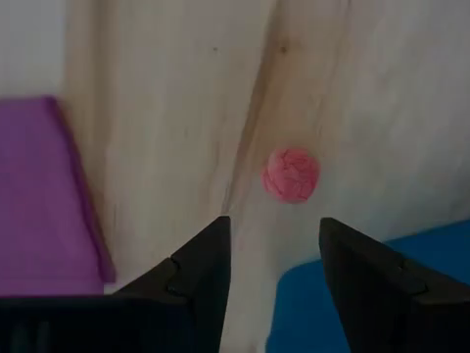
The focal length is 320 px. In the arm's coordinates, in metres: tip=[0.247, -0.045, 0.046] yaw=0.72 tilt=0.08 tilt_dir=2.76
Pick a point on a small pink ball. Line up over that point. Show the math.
Small pink ball: at (291, 175)
Spot straight below the gripper: (271, 187)
Error right in the picture ≈ 0.010 m
Error up in the picture ≈ 0.007 m
Picture right, in the arm's axes = (cos(yaw), sin(yaw)) = (cos(0.72), sin(0.72)) = (0.752, 0.659)
Picture up, in the arm's axes = (-sin(yaw), cos(yaw)) = (-0.659, 0.752)
Move = error right * picture right + error up * picture up = 0.010 * (0.752, 0.659) + 0.007 * (-0.659, 0.752) = (0.003, 0.012) m
Goal = tip + move = (0.247, -0.045) + (0.003, 0.012) = (0.250, -0.033) m
Distance to move = sqrt(0.003^2 + 0.012^2) = 0.012 m
Lined up to begin with (within 0.02 m)? 0.012 < 0.02, so yes
